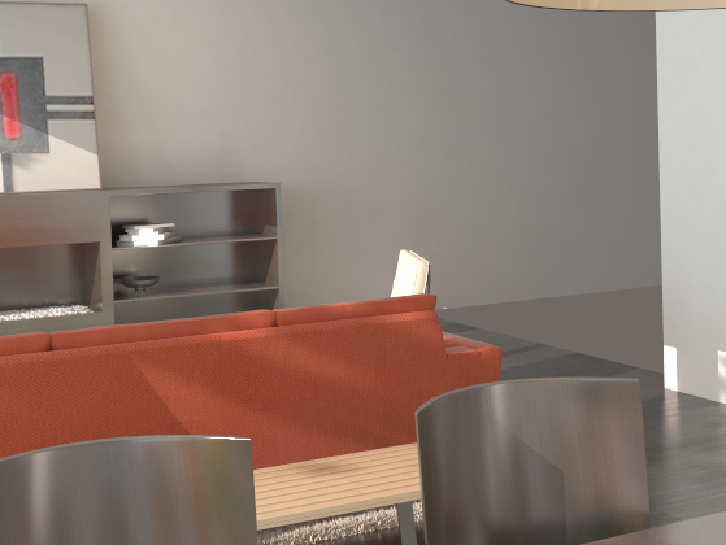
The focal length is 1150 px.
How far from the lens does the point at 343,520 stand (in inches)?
172

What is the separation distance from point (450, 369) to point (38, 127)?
185 inches

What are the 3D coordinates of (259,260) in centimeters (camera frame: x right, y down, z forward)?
(-79, -10, 880)

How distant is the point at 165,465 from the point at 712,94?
4.75 m

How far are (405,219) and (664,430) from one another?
14.3 feet

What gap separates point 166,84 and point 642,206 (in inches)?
183

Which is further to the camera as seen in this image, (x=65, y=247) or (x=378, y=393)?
(x=65, y=247)

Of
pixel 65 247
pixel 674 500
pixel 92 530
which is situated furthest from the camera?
pixel 65 247

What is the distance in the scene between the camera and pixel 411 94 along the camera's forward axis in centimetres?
955

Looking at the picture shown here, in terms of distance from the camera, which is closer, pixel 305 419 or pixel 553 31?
pixel 305 419

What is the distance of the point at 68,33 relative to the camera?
26.7ft

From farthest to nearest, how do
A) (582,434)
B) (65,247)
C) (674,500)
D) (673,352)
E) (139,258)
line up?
(139,258) → (65,247) → (673,352) → (674,500) → (582,434)

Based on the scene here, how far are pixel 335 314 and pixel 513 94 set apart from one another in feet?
20.5

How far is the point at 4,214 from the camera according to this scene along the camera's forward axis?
759 centimetres

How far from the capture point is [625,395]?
217 centimetres

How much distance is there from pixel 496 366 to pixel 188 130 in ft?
16.2

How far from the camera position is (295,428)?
13.5 feet

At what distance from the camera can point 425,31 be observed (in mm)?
9555

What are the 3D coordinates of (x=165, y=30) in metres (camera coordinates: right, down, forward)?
(-1.49, -1.82, 8.61)

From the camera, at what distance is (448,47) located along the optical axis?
31.7ft

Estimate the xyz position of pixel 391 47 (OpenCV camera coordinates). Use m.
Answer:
(0.24, -1.87, 9.43)

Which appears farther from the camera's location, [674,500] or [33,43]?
[33,43]

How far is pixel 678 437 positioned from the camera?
5.43 meters
